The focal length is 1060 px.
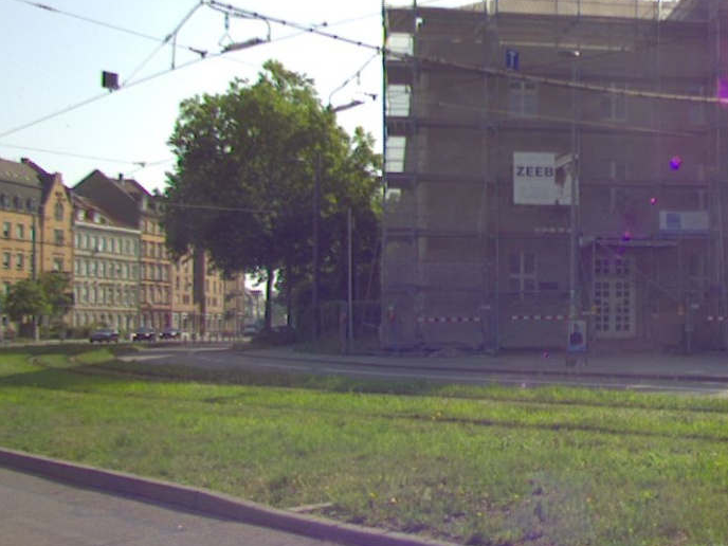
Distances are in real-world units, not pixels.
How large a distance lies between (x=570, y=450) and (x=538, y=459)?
0.79m

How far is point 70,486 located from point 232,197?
5666 cm

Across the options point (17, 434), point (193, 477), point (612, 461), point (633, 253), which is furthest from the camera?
point (633, 253)

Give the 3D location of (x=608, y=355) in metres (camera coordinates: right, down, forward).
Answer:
(9.13, 2.96, 38.66)

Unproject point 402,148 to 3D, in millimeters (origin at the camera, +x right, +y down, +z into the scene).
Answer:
(1464, -4372, 38864)

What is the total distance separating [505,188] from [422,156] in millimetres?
3235

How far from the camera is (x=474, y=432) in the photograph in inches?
523

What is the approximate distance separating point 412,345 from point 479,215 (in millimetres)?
6185

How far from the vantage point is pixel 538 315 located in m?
40.0

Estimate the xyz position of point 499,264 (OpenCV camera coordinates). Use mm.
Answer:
(5194, -348, 40100)

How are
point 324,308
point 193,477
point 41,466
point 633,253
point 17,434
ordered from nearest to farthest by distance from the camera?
point 193,477 < point 41,466 < point 17,434 < point 633,253 < point 324,308

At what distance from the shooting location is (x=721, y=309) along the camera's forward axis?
1571 inches

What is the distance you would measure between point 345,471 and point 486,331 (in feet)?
94.4

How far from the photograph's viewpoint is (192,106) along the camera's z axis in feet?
230

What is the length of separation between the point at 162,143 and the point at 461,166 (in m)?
30.7

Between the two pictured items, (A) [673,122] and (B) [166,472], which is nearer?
(B) [166,472]

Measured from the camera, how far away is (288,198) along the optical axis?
6723 cm

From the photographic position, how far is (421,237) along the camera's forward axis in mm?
38791

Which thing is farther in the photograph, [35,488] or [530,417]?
[530,417]

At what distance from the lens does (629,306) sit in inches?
1586

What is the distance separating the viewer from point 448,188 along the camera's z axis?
39.3 meters

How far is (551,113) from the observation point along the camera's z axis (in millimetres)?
40492

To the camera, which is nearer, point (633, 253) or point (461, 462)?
point (461, 462)
